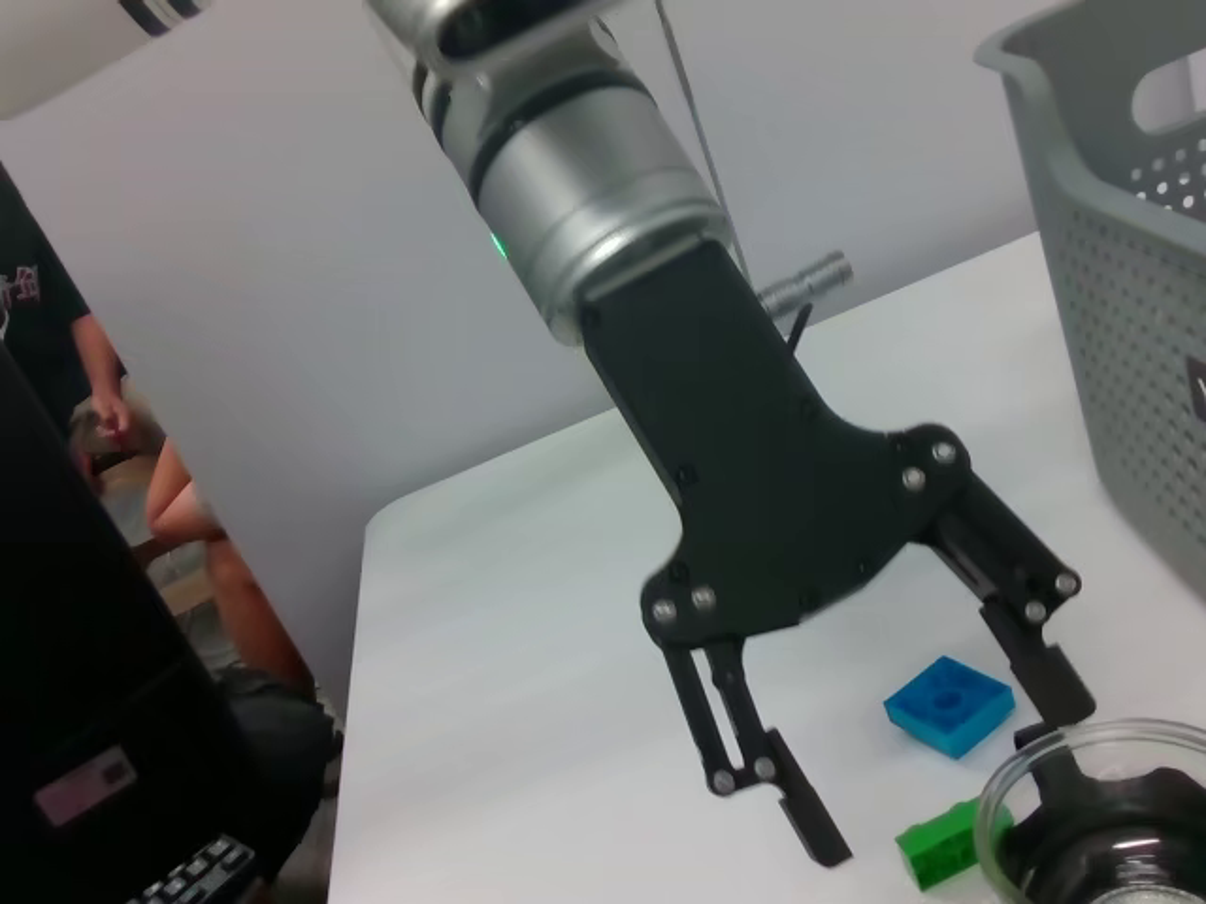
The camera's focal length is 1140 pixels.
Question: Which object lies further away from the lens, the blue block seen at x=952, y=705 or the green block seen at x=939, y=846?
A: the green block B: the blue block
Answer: B

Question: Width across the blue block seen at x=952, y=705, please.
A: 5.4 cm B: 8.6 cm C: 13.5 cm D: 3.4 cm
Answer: D

